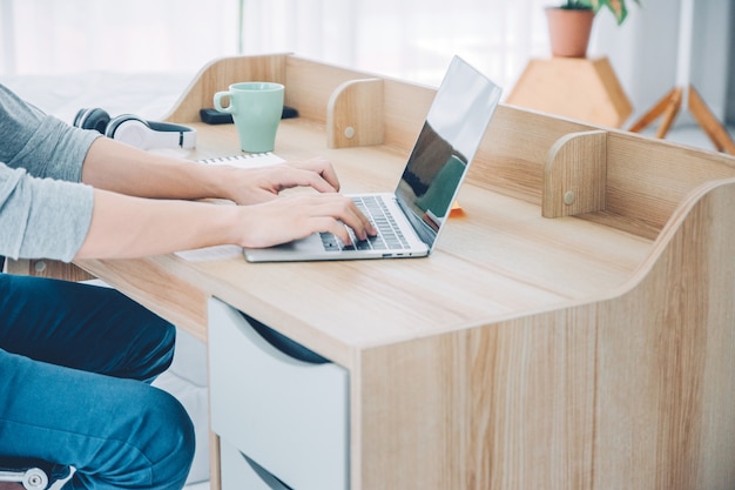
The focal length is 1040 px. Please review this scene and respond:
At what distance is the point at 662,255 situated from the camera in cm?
107

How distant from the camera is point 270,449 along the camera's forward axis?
1.05 metres

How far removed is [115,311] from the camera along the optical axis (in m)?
1.53

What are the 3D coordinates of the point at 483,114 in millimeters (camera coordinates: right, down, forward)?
(131, -147, 1177)

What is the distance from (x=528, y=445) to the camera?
102 cm

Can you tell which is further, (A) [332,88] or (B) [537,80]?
(B) [537,80]

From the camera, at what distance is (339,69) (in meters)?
1.93

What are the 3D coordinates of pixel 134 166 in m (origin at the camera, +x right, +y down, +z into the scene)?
(-0.33, -0.11, 1.48)

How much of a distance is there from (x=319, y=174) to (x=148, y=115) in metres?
0.79

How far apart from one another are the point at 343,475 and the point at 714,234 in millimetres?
477

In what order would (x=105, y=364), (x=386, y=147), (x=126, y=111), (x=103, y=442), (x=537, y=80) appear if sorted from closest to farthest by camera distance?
1. (x=103, y=442)
2. (x=105, y=364)
3. (x=386, y=147)
4. (x=126, y=111)
5. (x=537, y=80)

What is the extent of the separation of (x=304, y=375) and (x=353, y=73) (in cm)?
100

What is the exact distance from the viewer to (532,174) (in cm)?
147

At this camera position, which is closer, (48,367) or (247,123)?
(48,367)

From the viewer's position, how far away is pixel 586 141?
4.39 feet

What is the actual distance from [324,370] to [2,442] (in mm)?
445

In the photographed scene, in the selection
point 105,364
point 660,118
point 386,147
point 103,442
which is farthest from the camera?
point 660,118

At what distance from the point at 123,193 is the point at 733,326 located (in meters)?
0.82

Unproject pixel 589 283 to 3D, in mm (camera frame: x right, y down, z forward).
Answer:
(237, 41, 1108)

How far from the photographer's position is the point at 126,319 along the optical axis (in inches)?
60.6

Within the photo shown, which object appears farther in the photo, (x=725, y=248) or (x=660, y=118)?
(x=660, y=118)

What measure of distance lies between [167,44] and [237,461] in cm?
276

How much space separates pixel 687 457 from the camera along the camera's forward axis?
1.15 meters
